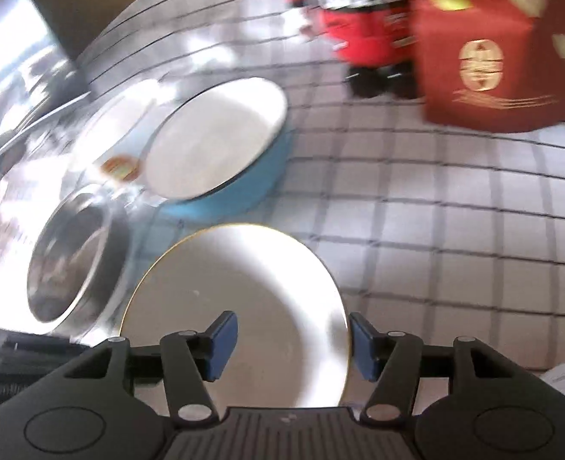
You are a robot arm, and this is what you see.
camera depth of the surface at (x=503, y=369) (centimetres)	6.4
the surface at (x=132, y=276) to the surface at (x=330, y=30) depth separation (centimetres)	7.4
nearer item, the surface at (x=189, y=42) vs the surface at (x=525, y=338)	surface at (x=525, y=338)
depth reading for the surface at (x=58, y=280) (centimetres)	35.1
the surface at (x=64, y=292) depth value (centimetres)	34.3
the surface at (x=503, y=369)–the surface at (x=330, y=30) distance (centimetres)	28.3
